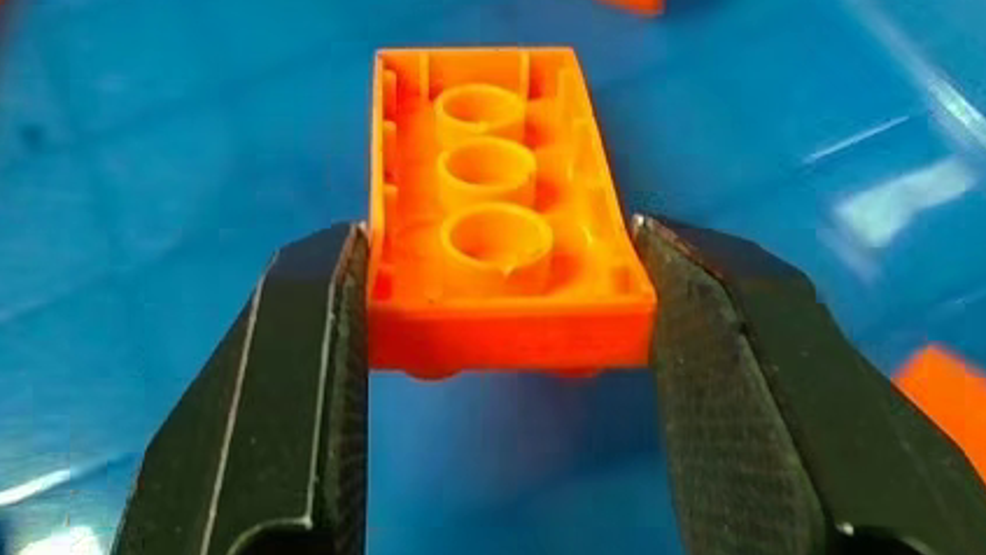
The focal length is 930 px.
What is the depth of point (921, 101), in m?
0.151
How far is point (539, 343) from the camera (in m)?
0.095
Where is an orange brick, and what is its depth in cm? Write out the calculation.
Pixel: (504, 262)
Endpoints: (371, 213), (621, 213)
Apparent span = 621 − 371 = 250 px
True span ≈ 2.8 cm
Distance = focal length × true span / apparent span = 930 × 2.8 / 250 = 10.4 cm
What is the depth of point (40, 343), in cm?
13.7
